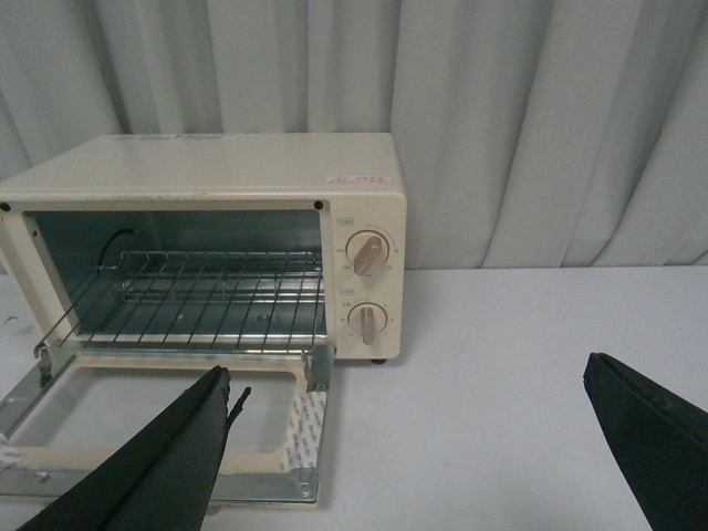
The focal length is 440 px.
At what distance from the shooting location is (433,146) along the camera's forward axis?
53.5 centimetres

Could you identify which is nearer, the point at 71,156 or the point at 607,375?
the point at 607,375

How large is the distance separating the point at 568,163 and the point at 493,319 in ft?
0.683

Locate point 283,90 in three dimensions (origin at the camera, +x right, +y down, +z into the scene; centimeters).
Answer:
(-8.1, -20.6, 50.0)

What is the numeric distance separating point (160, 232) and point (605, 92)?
549 mm

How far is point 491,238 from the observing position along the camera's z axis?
2.023 ft

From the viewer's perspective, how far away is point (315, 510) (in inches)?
13.39

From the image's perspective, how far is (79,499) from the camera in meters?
0.063

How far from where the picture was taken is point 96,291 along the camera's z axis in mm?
474

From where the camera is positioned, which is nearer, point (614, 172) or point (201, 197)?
point (201, 197)

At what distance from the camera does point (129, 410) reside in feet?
1.383

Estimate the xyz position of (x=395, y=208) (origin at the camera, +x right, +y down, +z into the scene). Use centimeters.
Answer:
(3.3, -5.1, 35.7)

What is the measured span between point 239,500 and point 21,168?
1.599ft

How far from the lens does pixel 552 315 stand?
55.4 centimetres

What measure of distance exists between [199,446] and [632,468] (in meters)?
0.085

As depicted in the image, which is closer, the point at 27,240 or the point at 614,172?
the point at 27,240

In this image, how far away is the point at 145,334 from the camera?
44.6 centimetres
